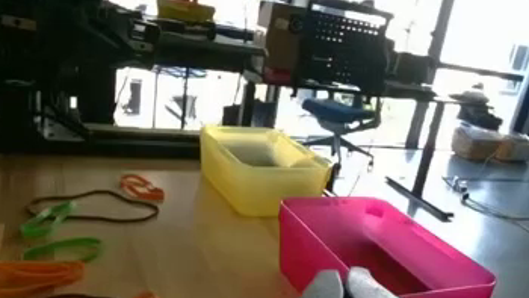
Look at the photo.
- the pink basket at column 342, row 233 fingertip range: 419 millimeters.
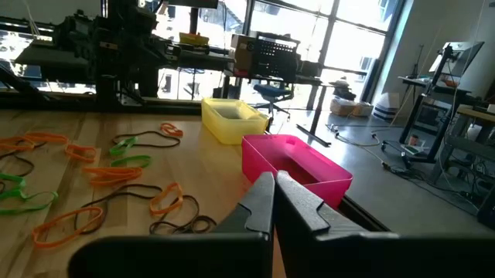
- the pink basket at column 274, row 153 fingertip range: 420 millimeters.
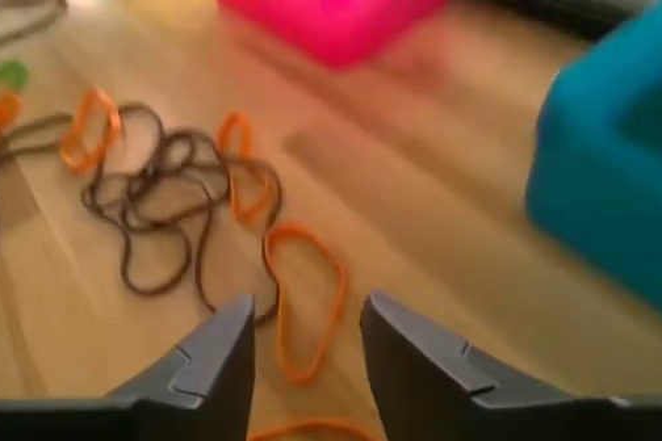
- the pink basket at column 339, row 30 fingertip range: 221 millimeters.
